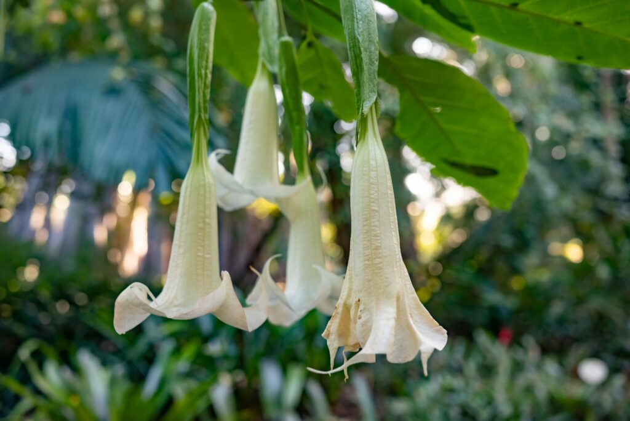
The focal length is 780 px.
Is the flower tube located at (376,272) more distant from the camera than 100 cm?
no
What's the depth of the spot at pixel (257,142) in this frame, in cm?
approximately 68.8 cm
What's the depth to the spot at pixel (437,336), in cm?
approximately 51.4 cm
